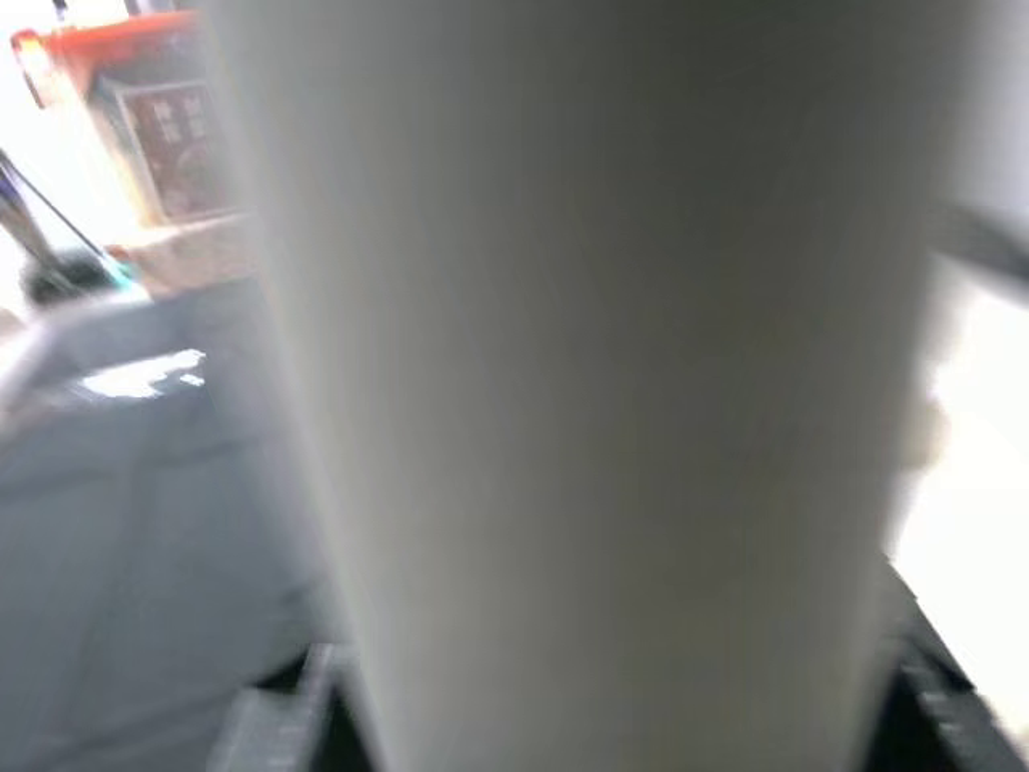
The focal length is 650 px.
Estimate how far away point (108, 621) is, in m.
0.29
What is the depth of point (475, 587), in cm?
5.4
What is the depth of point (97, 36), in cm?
87.9
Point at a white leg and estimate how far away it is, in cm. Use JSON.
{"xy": [595, 386], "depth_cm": 4.5}
